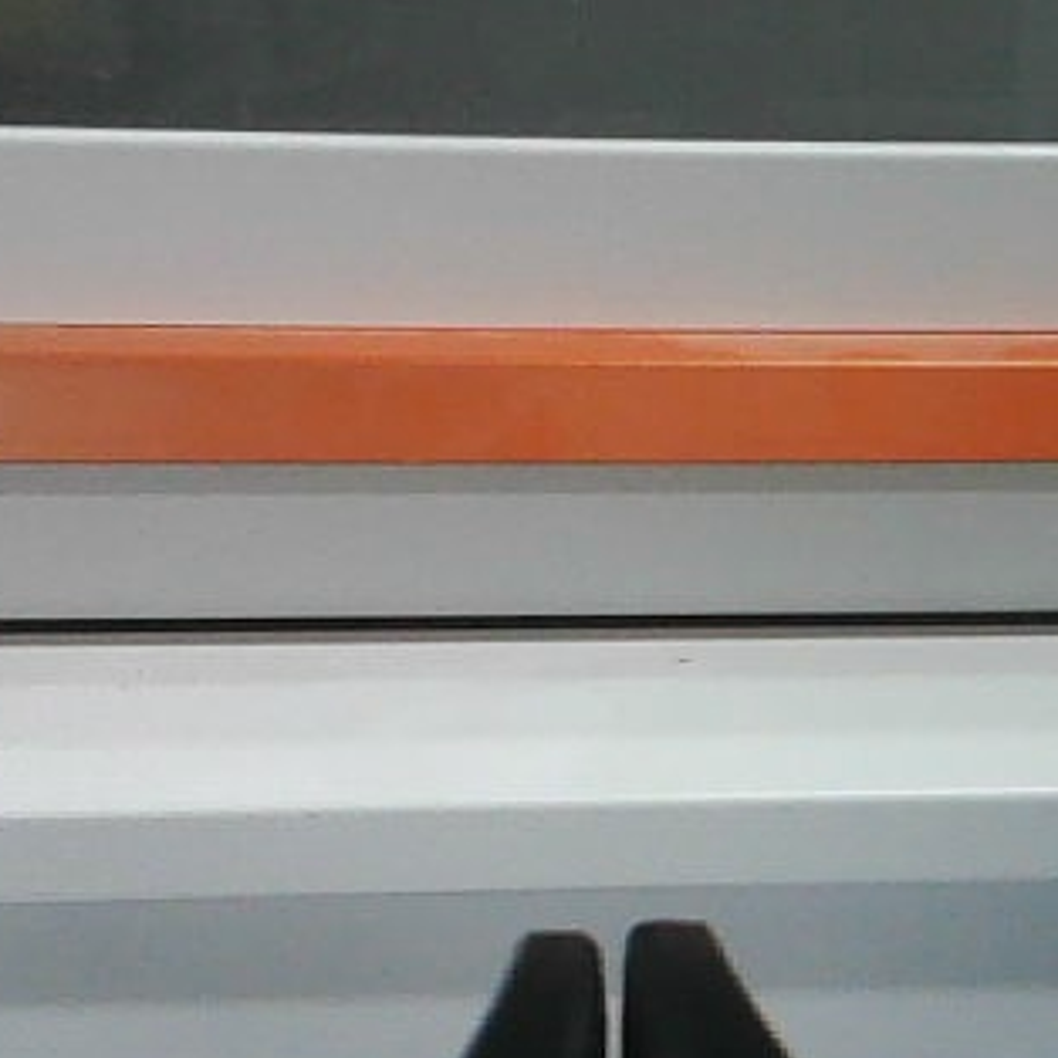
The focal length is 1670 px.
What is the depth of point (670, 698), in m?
0.334
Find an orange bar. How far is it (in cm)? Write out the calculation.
Position in the image: (654, 397)
Edge pixels: (652, 334), (652, 462)
Size in the image = 462 − 334 = 128 px
Real size ≈ 2.6 cm
Depth = focal length × real size / size in the image = 1670 × 2.6 / 128 = 33.9 cm
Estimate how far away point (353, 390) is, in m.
0.316
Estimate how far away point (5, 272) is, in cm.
32.2
